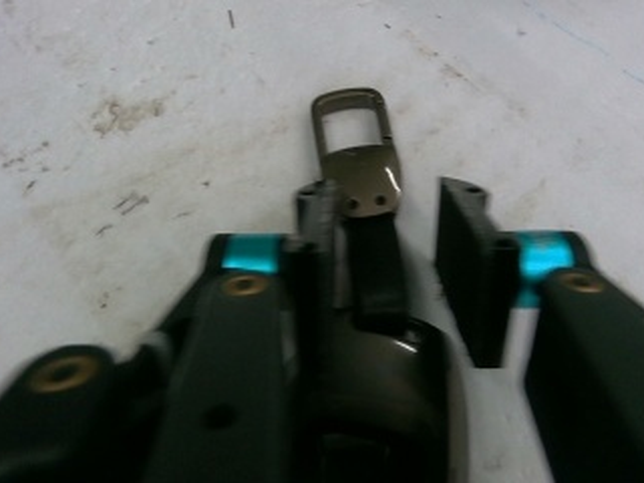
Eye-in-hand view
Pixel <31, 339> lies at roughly 10.8 centimeters from the camera.
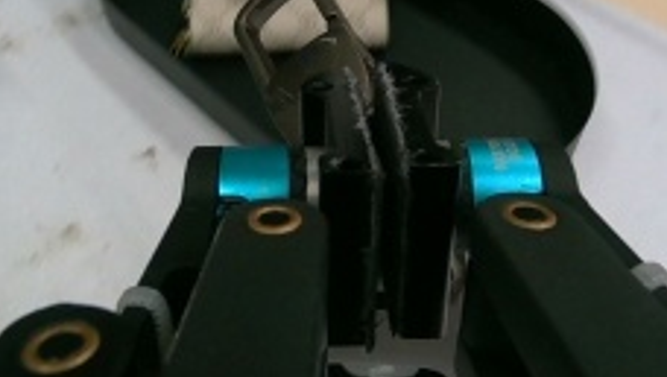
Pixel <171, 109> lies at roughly 31.1 centimeters from the camera.
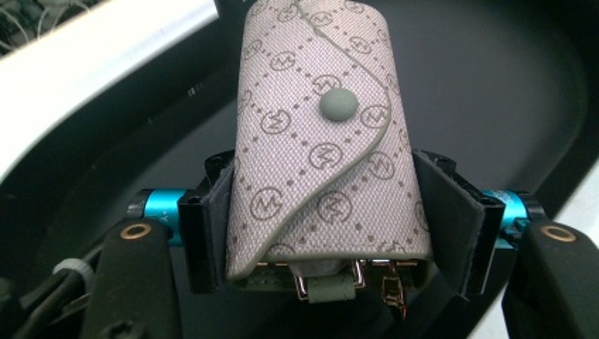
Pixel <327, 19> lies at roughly 10.1 centimeters from the camera.
